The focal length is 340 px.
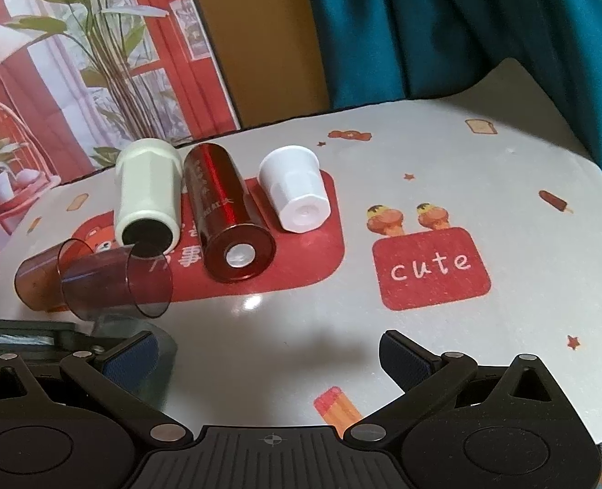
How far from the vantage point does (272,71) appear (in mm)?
571

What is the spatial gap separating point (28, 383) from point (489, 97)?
58.7 centimetres

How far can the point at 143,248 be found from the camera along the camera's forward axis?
290 millimetres

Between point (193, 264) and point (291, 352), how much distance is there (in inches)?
5.78

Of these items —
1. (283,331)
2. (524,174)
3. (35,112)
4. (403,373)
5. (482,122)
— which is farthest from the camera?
(35,112)

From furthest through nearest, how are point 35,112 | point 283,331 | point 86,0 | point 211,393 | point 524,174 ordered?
point 35,112 → point 86,0 → point 524,174 → point 283,331 → point 211,393

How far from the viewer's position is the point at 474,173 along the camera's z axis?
0.341 meters

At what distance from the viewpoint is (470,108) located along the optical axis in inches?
17.51

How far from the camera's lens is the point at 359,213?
0.333 m

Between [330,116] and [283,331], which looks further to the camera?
[330,116]

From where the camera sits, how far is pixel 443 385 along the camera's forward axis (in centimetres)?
7.4

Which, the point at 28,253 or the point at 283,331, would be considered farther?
the point at 28,253

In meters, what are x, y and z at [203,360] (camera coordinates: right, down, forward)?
(-0.076, 0.093, 0.252)

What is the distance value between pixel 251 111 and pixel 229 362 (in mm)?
589

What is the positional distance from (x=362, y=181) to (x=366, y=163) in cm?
3.7

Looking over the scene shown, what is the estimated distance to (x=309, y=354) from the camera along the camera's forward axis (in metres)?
0.241

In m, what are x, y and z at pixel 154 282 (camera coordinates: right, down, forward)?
(-0.133, 0.034, 0.289)

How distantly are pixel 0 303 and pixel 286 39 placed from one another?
0.624m

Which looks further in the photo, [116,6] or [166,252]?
[116,6]

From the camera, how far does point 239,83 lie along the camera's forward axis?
2.136 ft

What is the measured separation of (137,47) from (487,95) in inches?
26.60

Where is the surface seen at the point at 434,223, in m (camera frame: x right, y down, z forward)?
(0.126, -0.020, 0.304)

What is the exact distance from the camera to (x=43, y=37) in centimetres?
48.0
